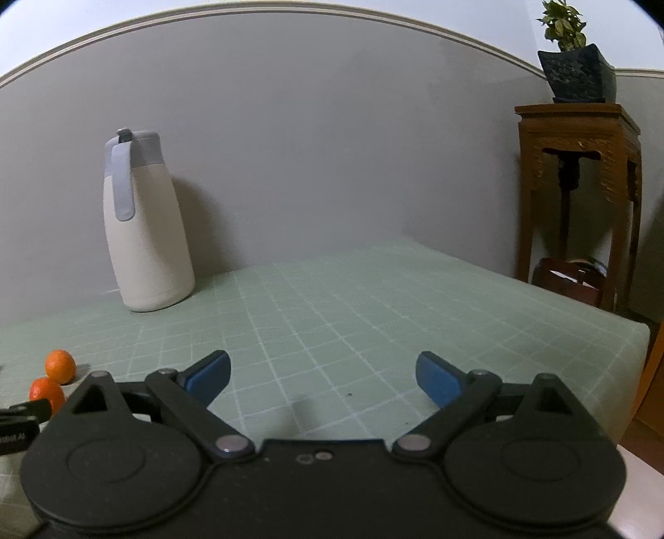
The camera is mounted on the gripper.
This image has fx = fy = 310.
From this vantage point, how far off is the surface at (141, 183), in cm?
35.4 centimeters
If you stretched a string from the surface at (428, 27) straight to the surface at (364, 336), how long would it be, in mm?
778 millimeters
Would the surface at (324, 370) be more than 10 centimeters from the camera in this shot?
yes
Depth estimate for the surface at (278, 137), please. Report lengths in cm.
53.0 centimeters
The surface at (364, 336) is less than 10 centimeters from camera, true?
no
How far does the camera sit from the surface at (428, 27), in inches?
21.8 inches
